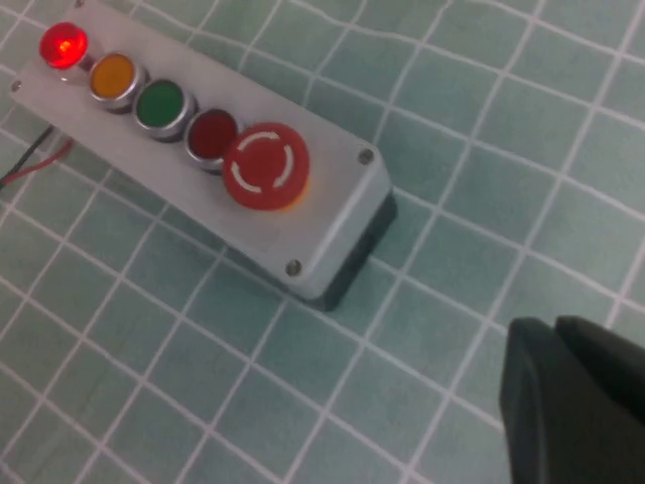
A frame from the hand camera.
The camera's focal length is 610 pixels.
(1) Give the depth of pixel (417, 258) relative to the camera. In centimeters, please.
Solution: 33cm.
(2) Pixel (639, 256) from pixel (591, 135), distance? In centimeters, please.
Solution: 7cm.
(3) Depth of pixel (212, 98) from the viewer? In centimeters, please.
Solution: 30cm.
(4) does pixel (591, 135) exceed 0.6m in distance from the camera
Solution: No.
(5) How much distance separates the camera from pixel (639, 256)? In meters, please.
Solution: 0.30m.
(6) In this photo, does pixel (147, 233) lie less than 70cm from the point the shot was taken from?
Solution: Yes.
